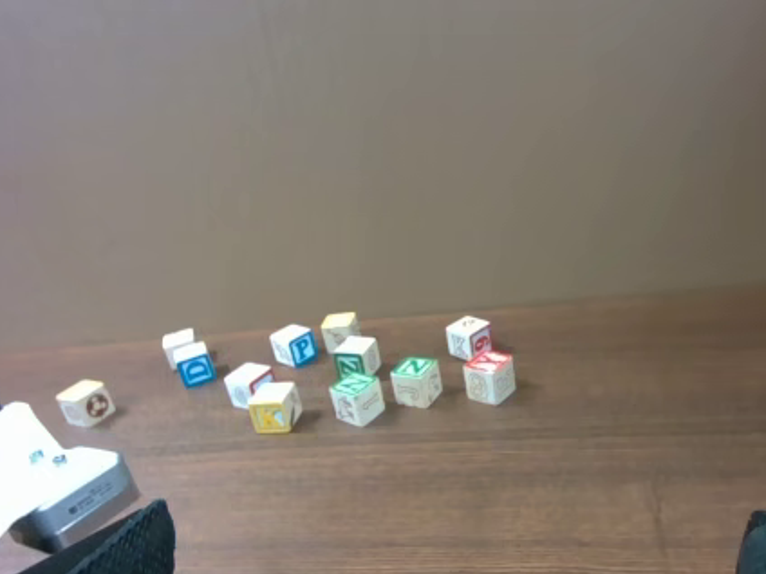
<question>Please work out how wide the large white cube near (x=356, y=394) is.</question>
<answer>38 millimeters</answer>
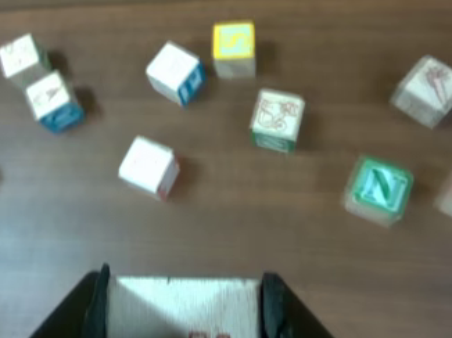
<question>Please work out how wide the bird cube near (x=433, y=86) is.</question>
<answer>35 millimeters</answer>
